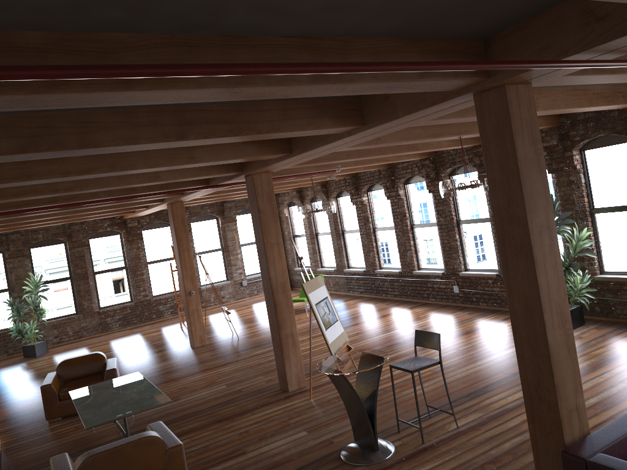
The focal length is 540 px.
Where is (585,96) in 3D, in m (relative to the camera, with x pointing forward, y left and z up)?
(6.56, -3.28, 1.37)

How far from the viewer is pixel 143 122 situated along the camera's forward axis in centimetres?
395

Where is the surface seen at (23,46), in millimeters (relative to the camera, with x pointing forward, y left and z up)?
(2271, 1214, 683)

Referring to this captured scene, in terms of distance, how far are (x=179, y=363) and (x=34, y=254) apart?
673 centimetres

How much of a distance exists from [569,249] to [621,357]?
2.09 metres

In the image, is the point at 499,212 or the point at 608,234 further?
the point at 608,234

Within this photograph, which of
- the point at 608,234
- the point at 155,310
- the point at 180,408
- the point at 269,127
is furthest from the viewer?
the point at 155,310

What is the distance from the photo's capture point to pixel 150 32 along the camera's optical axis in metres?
2.53

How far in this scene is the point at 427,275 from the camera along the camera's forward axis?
1194cm

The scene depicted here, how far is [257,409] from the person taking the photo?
707cm

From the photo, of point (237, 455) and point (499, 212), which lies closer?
point (499, 212)

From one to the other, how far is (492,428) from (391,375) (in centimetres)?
110

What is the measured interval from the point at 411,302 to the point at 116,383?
6.99 meters

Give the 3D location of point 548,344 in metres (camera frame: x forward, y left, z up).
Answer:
(3.71, -1.61, -0.92)

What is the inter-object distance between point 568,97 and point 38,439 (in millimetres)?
8103

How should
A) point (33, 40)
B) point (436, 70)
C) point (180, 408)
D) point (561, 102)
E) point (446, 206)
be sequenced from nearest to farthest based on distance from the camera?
point (33, 40), point (436, 70), point (561, 102), point (180, 408), point (446, 206)

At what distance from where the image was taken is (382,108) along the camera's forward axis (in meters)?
4.67

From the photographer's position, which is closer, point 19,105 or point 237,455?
point 19,105

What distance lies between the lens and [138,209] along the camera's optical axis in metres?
12.5

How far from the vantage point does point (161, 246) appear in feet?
53.0

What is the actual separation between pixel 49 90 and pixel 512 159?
2.88 meters

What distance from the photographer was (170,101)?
2.81 m

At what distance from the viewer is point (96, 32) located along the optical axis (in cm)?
242
